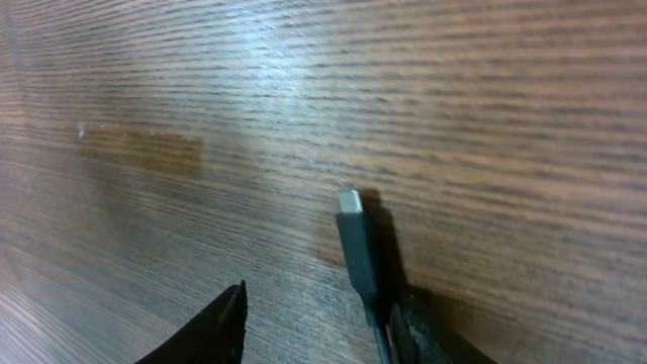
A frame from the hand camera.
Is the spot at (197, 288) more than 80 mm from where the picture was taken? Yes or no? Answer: Yes.
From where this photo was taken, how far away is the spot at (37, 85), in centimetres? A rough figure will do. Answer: Approximately 18 cm.
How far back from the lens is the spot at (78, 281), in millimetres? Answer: That's 195 mm.
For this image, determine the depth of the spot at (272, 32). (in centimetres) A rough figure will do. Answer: 10 cm from the camera.
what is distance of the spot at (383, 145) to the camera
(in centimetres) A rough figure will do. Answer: It's roughly 9 cm from the lens.
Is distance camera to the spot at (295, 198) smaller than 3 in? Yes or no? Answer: No.
